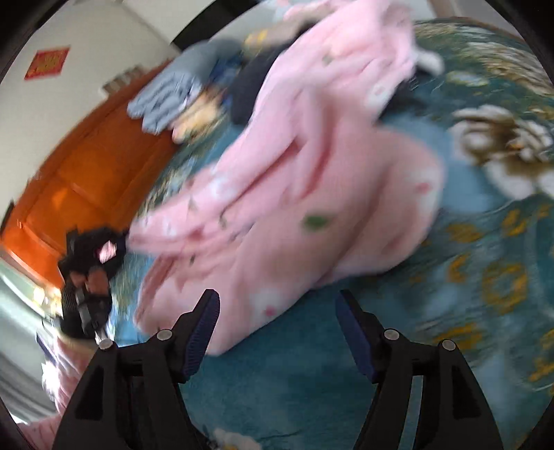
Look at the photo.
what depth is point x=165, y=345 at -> 66 millimeters
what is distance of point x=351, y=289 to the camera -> 151 millimeters
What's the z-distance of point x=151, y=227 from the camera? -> 313 millimeters
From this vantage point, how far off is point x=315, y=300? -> 164 millimeters
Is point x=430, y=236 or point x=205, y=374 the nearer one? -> point x=430, y=236
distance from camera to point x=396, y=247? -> 126 millimeters
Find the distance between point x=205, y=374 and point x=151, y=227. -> 248 millimeters
